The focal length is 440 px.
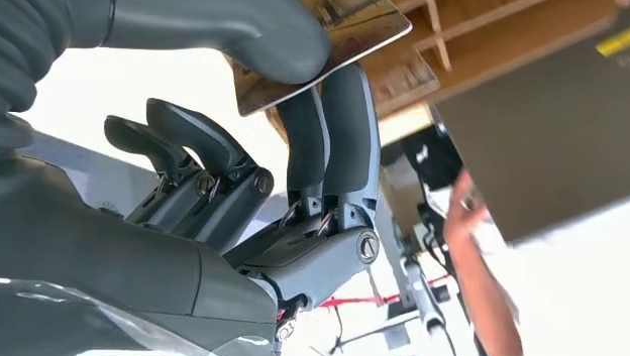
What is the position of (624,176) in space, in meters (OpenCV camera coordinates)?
(0.206, -0.001, 0.281)

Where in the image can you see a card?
[328, 25]

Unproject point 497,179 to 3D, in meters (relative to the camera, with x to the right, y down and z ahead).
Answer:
(0.138, 0.001, 0.326)

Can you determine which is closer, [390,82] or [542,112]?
[390,82]

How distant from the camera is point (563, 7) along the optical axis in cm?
23.9

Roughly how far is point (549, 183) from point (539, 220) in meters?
0.031

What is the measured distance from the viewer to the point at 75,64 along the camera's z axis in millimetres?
338

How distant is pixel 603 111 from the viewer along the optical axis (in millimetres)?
318

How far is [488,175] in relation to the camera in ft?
1.087

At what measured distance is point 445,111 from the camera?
39.3 cm

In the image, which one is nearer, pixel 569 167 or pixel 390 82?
pixel 390 82

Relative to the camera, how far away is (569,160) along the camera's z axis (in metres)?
0.306

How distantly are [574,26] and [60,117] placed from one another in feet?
1.316

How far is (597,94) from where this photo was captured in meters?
0.329

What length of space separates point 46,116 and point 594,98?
0.453 metres

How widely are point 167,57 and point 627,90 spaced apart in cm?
36.5

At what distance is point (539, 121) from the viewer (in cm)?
33.9
